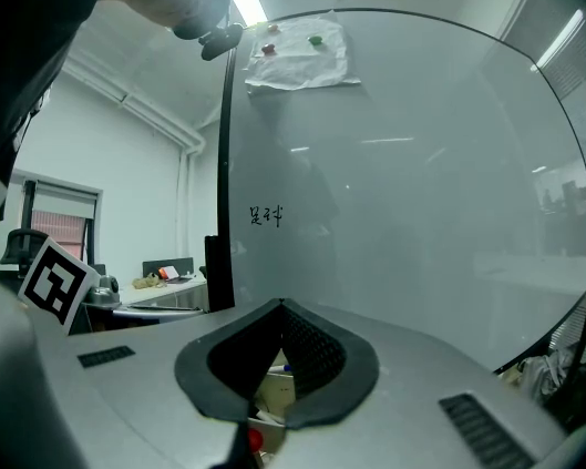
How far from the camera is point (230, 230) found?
23.4cm

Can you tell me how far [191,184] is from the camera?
8.090 ft

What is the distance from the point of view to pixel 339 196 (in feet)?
0.69

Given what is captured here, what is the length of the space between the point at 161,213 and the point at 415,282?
273.9 cm

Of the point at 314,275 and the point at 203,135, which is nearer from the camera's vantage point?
the point at 314,275

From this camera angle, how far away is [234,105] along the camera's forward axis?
0.794 ft

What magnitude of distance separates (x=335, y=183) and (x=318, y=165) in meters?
0.03

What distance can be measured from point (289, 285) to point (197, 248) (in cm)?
270.6

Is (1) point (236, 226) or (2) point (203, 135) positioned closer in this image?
(1) point (236, 226)

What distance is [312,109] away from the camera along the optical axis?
0.22m

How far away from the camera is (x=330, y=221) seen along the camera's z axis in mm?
213

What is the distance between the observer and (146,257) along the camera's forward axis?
5.711 feet

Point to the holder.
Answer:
(276,385)

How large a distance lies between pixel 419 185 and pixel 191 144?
3.08 metres

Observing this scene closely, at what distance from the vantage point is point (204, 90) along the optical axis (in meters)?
1.83

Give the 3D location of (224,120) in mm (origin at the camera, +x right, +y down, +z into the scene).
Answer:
(-120, -201, 245)

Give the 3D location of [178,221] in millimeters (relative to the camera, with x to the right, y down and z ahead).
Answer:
(-1756, -184, 2273)

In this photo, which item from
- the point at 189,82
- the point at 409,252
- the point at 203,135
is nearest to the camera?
the point at 409,252
